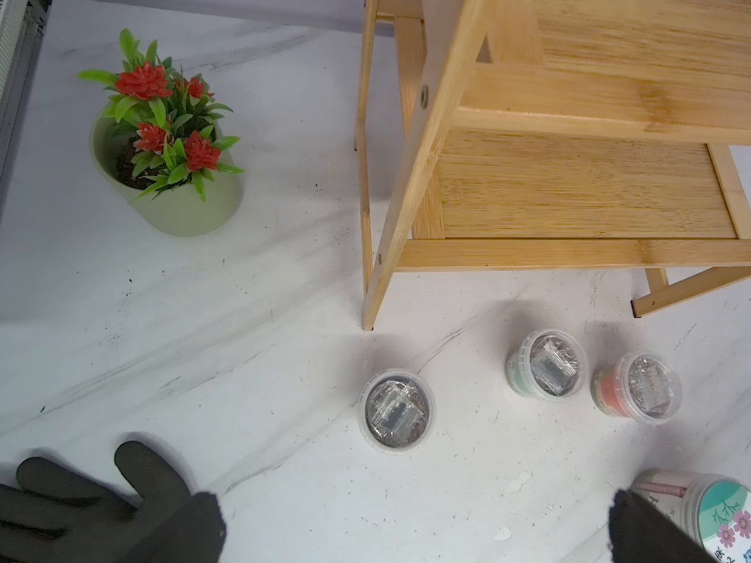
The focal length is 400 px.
**Is the potted red plant left or right of the robot hand?**
left

**What distance lies between the black glove and the tips of the gripper? [cm] Number only.**
37.8

**Is the gap between the fingertips and the flower-lidded tub at pixel (x=711, y=505) smaller than 20 cm? (Y/N)**
N

**How far does the arm still need to advance before the fingertips are even with the potted red plant? [cm] Number only.**
26.6

